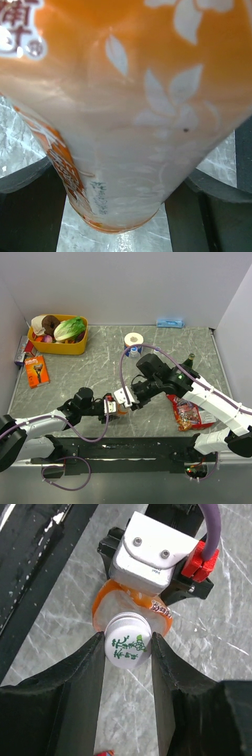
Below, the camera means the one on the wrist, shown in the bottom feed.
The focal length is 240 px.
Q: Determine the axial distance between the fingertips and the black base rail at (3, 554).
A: 19 cm
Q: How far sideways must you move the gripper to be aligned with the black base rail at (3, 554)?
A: 18 cm to the left
